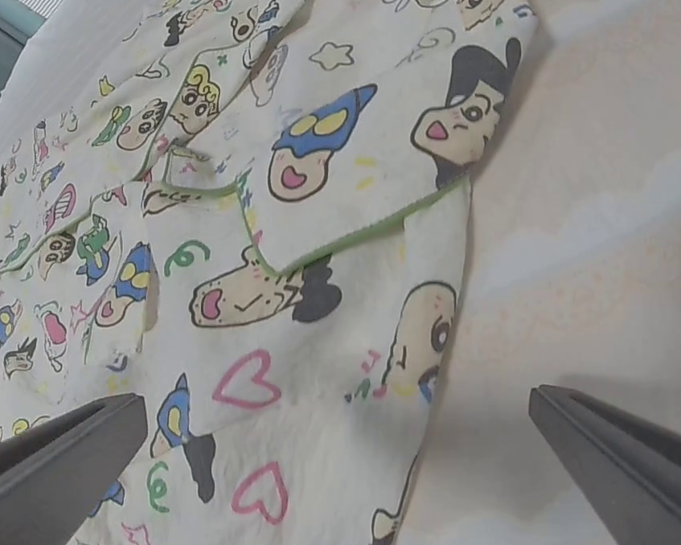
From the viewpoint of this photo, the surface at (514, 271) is 0.125 m away.
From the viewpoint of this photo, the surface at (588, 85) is 0.124 m away.
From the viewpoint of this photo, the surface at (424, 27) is 0.165 m away.
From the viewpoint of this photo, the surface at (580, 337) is 0.110 m away.
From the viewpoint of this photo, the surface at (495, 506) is 0.109 m away.
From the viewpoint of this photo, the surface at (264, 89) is 0.221 m away.
